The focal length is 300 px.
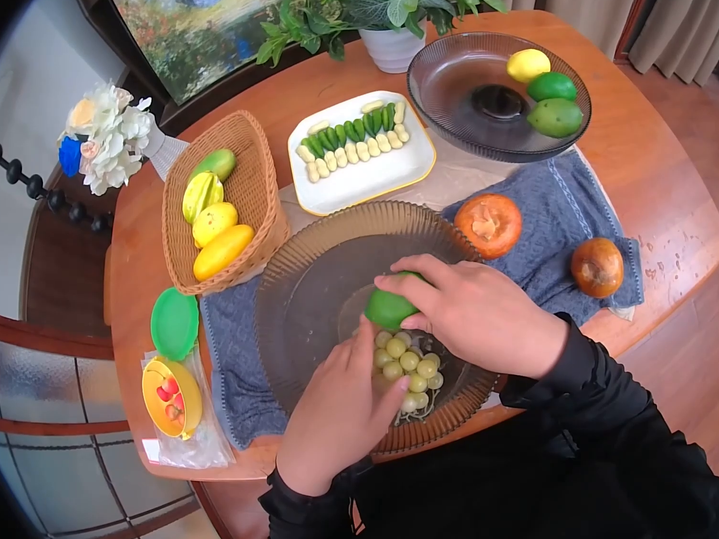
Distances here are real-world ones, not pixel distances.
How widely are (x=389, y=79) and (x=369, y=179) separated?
248 mm

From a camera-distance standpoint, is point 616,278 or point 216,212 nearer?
point 616,278

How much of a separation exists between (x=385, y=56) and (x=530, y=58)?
253 mm

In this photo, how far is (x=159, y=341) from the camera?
0.426m

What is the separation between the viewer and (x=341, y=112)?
17.00 inches

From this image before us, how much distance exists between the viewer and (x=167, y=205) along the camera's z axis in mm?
418

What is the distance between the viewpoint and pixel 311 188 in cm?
41.2

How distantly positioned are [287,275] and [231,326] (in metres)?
0.151

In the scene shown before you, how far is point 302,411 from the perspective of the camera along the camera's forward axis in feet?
0.817

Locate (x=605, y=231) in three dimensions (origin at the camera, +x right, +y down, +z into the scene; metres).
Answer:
(0.341, -0.052, 0.304)

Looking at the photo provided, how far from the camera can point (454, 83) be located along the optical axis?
13.59 inches

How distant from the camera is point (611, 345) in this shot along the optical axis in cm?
27.7

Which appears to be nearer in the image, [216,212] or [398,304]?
[398,304]

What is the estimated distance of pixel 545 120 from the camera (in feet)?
0.883

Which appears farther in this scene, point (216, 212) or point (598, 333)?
point (216, 212)

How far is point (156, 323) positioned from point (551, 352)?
0.578 metres

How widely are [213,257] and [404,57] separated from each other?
0.445 m

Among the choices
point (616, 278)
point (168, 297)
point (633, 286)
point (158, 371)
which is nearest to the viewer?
point (616, 278)

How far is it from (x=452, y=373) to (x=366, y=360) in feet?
0.329

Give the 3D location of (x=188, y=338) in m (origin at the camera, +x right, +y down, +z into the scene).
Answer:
(-0.287, 0.114, 0.419)

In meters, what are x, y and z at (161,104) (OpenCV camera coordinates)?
(-0.629, -0.485, 0.643)

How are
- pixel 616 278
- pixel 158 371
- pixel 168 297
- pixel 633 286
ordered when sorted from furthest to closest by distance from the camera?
pixel 168 297
pixel 158 371
pixel 633 286
pixel 616 278

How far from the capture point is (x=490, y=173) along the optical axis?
0.371 m
